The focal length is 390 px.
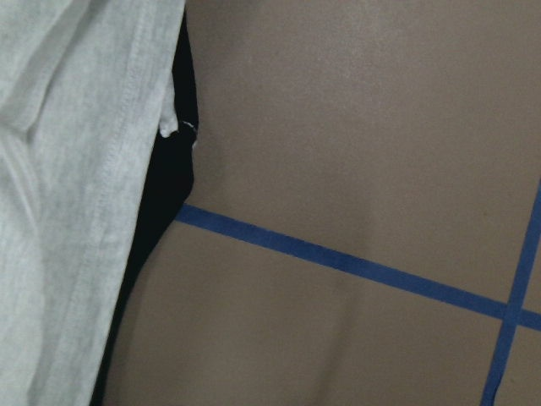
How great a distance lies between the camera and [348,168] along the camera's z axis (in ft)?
0.71

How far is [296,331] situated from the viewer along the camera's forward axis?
21.1 cm

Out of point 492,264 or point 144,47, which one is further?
point 492,264

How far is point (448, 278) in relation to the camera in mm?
226

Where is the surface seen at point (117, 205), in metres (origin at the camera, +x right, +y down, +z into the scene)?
(-0.075, 0.002, 0.191)

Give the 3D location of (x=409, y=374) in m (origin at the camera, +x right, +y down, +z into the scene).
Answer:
(0.078, 0.097, 0.220)

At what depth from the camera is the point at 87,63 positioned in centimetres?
19.3

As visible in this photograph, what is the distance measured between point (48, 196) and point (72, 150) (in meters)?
0.03

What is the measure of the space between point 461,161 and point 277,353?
152 millimetres

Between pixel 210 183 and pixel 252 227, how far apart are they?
3.2cm

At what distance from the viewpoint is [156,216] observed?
0.648 ft

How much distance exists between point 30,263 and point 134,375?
0.07 metres

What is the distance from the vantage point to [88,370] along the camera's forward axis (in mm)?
189

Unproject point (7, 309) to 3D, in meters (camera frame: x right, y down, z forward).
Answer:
(-0.124, 0.050, 0.182)

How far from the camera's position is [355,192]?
218 mm

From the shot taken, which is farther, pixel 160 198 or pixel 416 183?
pixel 416 183

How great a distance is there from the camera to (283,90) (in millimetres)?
213

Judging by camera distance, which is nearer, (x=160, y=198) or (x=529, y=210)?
(x=160, y=198)

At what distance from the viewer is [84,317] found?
7.46 inches

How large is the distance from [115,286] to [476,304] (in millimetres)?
200
